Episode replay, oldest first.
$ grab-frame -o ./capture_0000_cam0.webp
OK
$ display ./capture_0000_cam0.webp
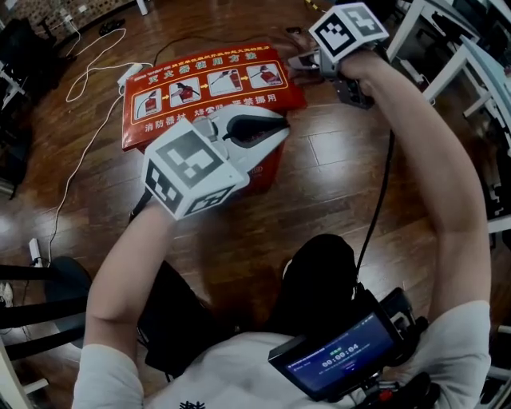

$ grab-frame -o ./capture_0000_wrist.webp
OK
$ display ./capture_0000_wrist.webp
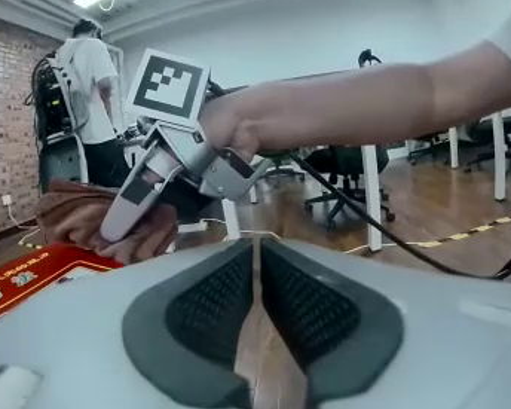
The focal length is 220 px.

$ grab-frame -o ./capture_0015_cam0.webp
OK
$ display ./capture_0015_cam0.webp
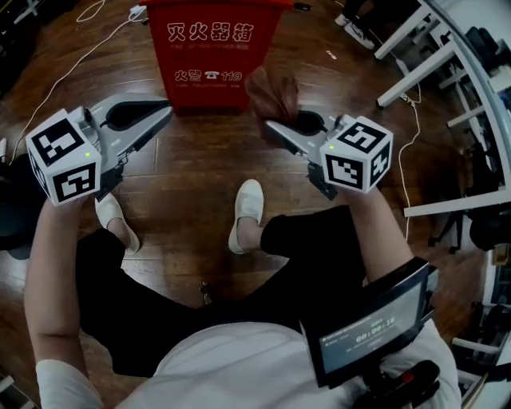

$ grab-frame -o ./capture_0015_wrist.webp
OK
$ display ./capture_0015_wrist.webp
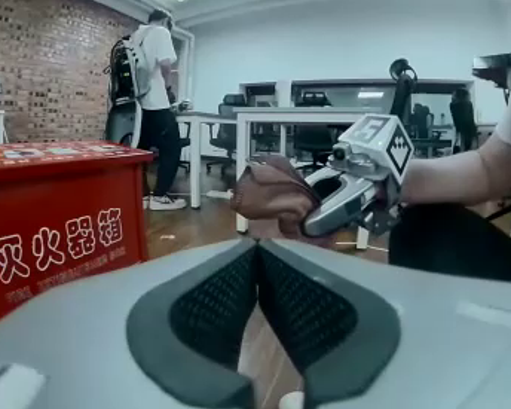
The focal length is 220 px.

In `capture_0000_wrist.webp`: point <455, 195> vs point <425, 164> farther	point <425, 164>
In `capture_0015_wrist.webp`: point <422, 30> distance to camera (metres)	1.67
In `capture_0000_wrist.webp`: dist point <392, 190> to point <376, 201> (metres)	0.82
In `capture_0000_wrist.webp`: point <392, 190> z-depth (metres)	1.52
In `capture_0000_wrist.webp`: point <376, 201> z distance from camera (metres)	0.88
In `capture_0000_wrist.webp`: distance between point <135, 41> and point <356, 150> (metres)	3.11
